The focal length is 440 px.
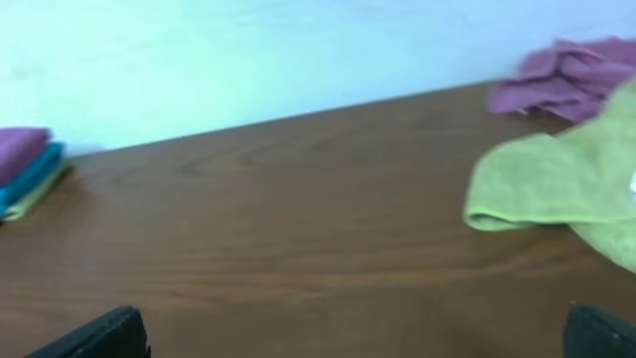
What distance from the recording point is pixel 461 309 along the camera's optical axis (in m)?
0.309

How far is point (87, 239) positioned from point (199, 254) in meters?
0.174

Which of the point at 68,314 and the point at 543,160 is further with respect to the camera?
the point at 68,314

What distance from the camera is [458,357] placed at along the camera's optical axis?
0.281m

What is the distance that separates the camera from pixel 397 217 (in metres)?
0.410

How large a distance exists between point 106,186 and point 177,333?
34.0 centimetres

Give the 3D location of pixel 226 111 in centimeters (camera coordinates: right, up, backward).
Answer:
(-14.0, 10.5, -68.5)

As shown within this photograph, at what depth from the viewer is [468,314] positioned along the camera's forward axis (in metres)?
0.303

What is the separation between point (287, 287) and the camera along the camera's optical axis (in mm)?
376

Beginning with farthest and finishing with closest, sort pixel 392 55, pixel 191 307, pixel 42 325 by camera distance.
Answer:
pixel 392 55 → pixel 42 325 → pixel 191 307

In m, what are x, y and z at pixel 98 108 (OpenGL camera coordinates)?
(-0.351, 0.112, -0.719)

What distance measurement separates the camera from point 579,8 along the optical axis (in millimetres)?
526

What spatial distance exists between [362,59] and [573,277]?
40.8 centimetres

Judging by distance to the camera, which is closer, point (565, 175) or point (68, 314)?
point (565, 175)

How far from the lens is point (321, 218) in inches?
17.35

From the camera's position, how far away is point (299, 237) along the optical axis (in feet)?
1.399

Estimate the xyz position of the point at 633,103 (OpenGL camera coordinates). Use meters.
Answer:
(0.293, 0.070, -0.378)

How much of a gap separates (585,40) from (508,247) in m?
0.370

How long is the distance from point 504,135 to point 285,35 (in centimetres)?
32.3

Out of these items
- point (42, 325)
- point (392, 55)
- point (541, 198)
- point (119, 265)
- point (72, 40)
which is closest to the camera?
point (541, 198)

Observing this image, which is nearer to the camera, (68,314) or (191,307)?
(191,307)

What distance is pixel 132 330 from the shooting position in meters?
0.093

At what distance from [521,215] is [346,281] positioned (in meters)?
0.152
